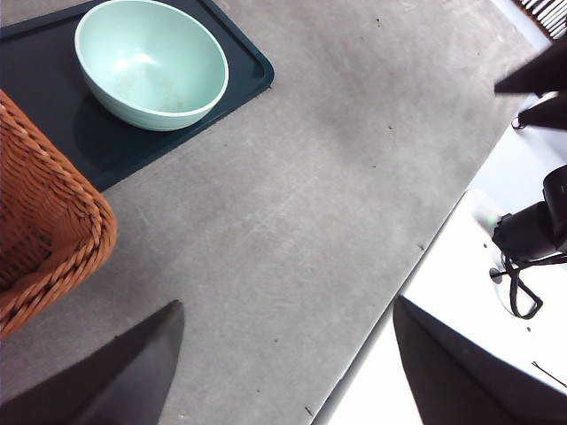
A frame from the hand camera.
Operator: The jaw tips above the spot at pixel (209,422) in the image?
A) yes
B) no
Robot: A
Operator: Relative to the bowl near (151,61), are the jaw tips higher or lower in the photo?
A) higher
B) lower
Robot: B
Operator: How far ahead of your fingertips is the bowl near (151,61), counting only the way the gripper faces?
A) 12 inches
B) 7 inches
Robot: A
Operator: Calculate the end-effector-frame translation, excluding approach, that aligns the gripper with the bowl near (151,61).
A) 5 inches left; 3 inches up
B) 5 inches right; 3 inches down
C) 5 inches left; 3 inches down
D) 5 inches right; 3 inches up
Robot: A
